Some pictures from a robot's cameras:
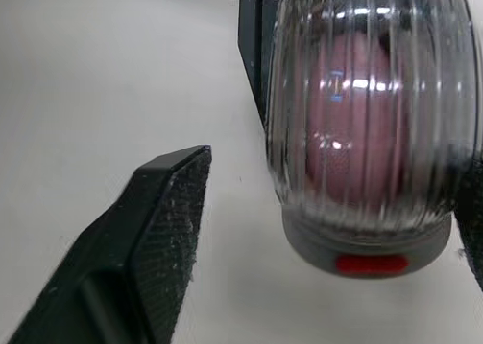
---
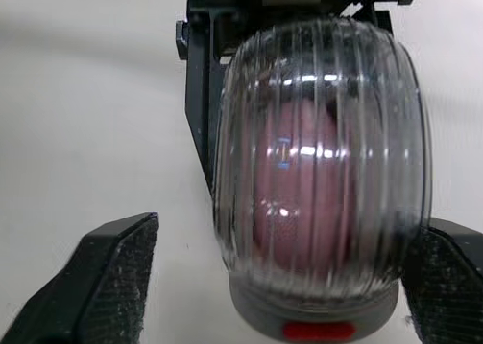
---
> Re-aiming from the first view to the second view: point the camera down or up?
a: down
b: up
b: up
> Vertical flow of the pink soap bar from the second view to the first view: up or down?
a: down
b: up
b: up
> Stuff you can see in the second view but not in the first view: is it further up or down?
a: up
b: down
a: up
